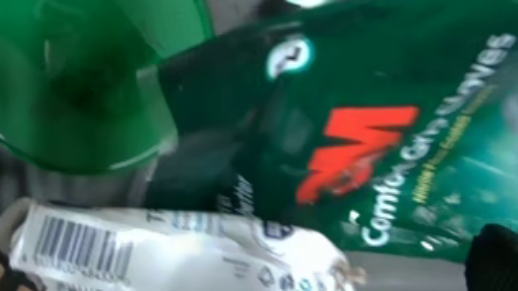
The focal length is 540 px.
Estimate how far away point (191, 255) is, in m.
0.167
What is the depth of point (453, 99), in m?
0.169
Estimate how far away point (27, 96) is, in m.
0.133
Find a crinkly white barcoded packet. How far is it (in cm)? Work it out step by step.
Location: (181, 262)
Edges: (10, 242), (357, 289)
Size in the image = √((357 - 10)² + (289 - 242)²) = 350 px
True size ≈ 11.0 cm
Distance from the camera = focal length · true size / size in the image = 540 · 11.0 / 350 = 17.0 cm
